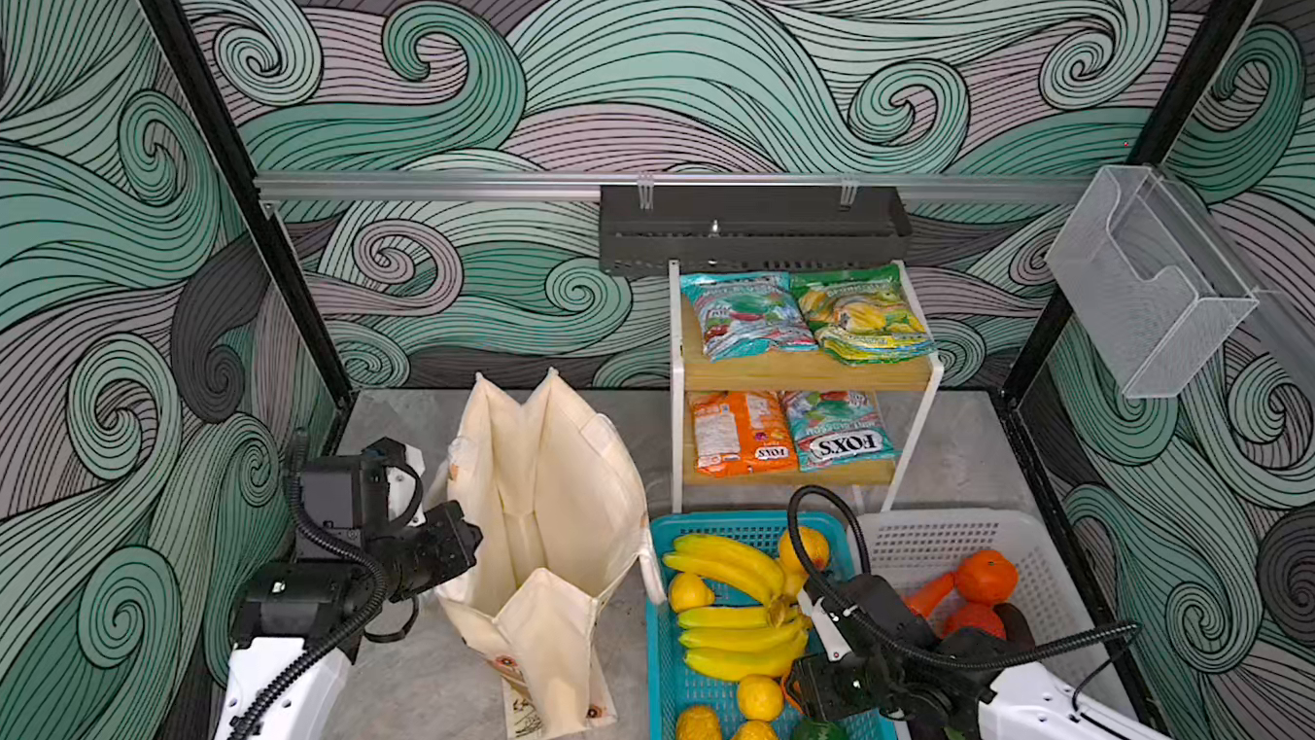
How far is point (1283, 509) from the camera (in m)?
0.76
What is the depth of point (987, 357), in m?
1.24
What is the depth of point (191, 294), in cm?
87.5
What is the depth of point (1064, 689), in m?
0.53
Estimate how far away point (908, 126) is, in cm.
92.7
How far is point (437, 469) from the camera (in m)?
0.76
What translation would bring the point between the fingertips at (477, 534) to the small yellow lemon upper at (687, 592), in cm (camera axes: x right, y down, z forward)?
23.4, 9.9, 18.1
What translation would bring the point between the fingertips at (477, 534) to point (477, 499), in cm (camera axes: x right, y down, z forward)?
-0.5, -3.6, 2.2
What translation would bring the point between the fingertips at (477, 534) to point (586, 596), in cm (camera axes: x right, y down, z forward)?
12.4, 4.8, -9.0
